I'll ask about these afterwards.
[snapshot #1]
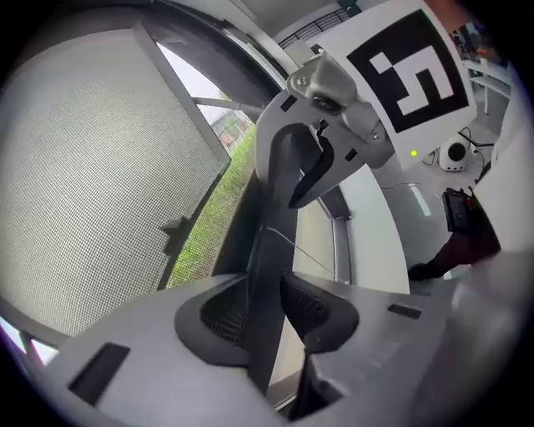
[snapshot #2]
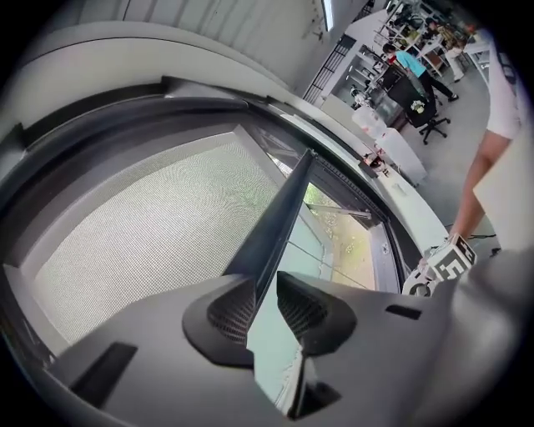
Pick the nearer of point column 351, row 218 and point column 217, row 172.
point column 217, row 172
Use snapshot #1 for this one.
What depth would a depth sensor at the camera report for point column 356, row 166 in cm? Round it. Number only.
10
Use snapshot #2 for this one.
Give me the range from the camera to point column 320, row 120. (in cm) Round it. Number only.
225
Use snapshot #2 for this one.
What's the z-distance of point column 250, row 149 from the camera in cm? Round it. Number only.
51
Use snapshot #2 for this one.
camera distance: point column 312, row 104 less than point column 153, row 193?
No.
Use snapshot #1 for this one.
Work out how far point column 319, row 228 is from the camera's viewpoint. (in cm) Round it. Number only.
70
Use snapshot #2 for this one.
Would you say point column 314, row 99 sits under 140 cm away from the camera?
No.
